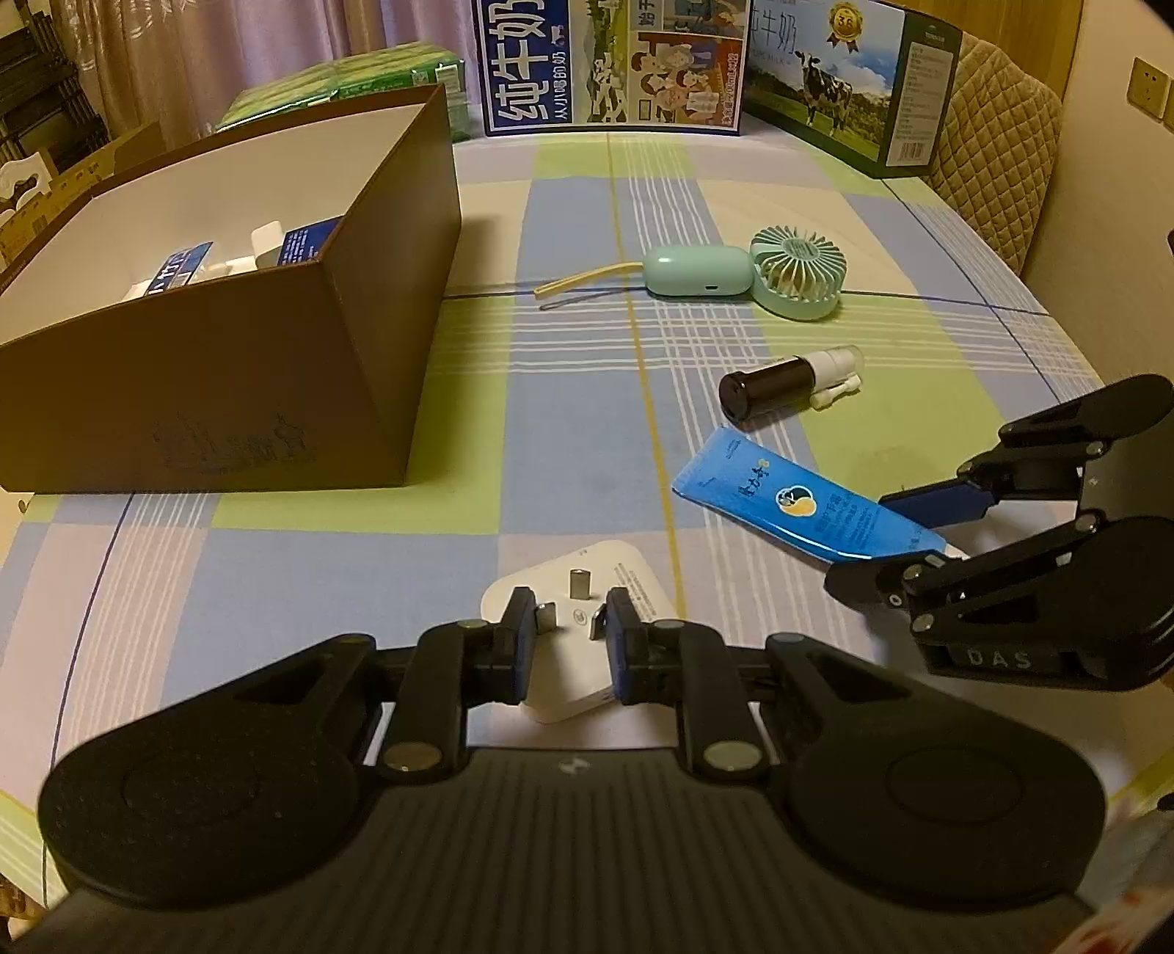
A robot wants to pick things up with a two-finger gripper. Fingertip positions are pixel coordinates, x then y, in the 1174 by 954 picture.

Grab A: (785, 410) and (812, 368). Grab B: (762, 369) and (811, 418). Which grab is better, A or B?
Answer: B

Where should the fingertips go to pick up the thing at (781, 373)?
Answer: [[778, 348], [838, 429]]

